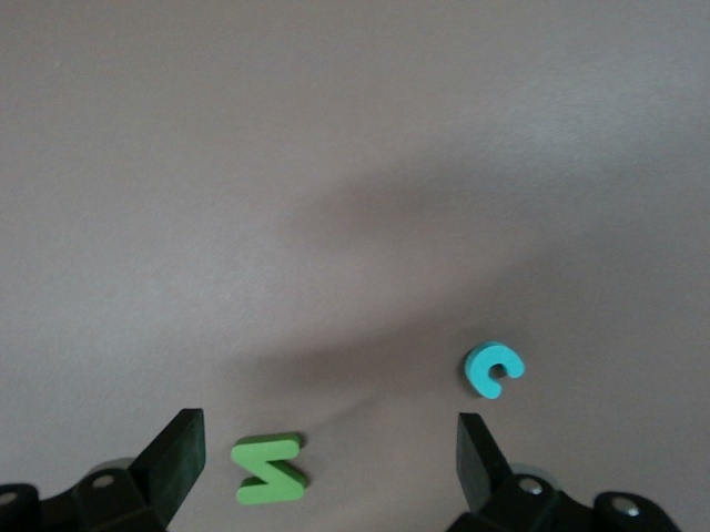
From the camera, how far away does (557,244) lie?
20.3cm

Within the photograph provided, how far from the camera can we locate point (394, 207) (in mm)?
200

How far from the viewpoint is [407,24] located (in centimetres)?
19.5

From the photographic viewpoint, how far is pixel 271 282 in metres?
0.201

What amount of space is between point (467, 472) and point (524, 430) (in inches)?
3.50

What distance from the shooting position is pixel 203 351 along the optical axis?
0.665ft

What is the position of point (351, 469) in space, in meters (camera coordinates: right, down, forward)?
(-0.004, 0.097, 0.208)

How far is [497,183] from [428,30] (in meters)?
0.077

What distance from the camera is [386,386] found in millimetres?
206

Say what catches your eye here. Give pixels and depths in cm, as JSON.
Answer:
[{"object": "green S-shaped letter", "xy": [271, 469], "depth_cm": 20.1}]

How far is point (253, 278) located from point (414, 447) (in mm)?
112

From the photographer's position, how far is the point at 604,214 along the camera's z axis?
0.665 feet

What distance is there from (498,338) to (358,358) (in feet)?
0.221

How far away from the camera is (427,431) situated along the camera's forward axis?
20.8 cm

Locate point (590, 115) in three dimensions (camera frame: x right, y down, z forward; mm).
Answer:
(109, -73, 200)
